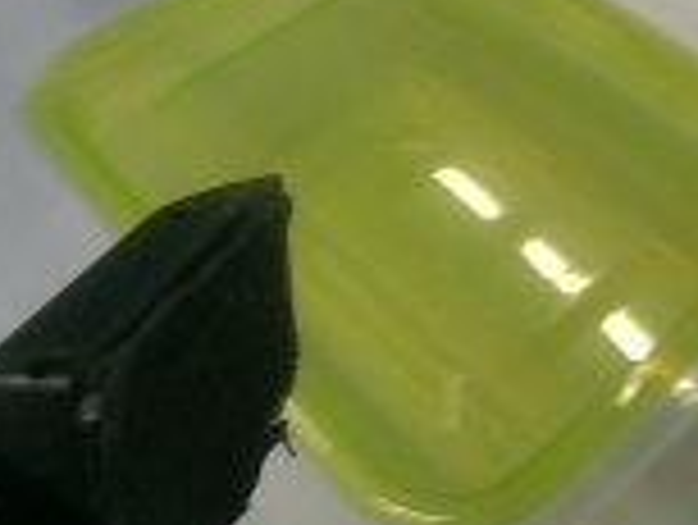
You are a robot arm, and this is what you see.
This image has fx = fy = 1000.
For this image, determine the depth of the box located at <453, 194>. 249 millimetres
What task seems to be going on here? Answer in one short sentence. The gripper seems to be reaching toward a green plastic container.
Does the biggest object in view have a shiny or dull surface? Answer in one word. Shiny
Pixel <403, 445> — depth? 213 millimetres
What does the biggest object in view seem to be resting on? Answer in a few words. On a pale grey surface
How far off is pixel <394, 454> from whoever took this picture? 212 millimetres
